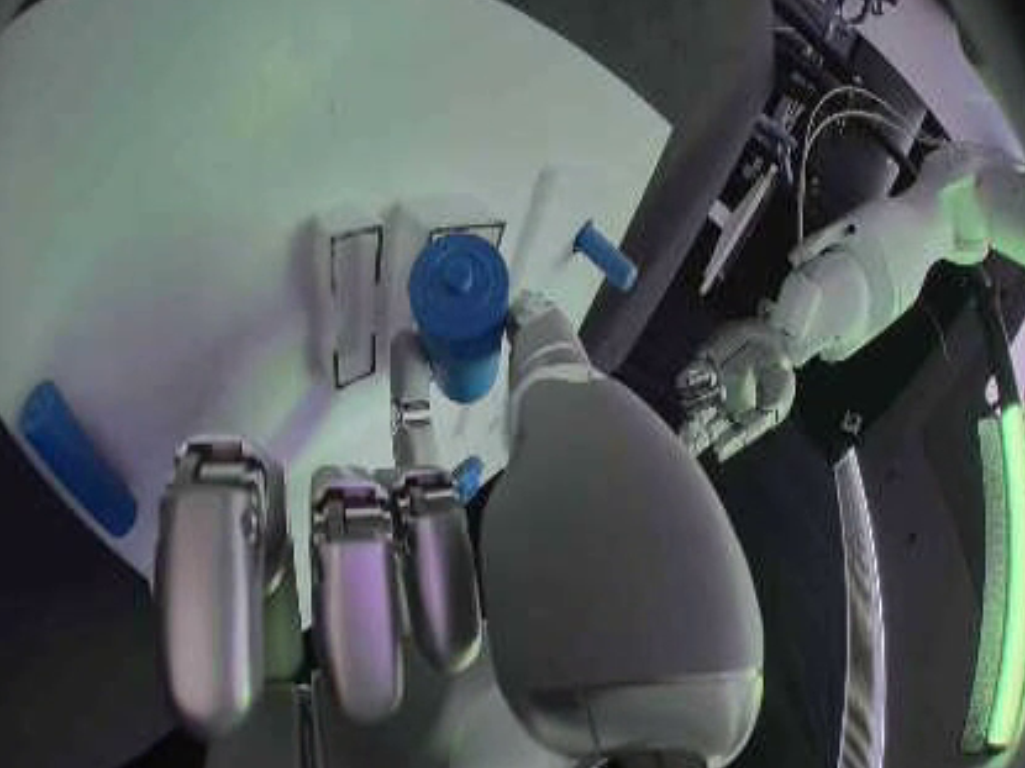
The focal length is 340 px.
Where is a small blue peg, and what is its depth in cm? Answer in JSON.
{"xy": [606, 250], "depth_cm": 19.0}
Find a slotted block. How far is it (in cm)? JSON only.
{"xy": [356, 295], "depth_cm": 11.1}
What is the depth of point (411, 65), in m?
0.08
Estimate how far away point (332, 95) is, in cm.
7.0
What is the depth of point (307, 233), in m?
0.09
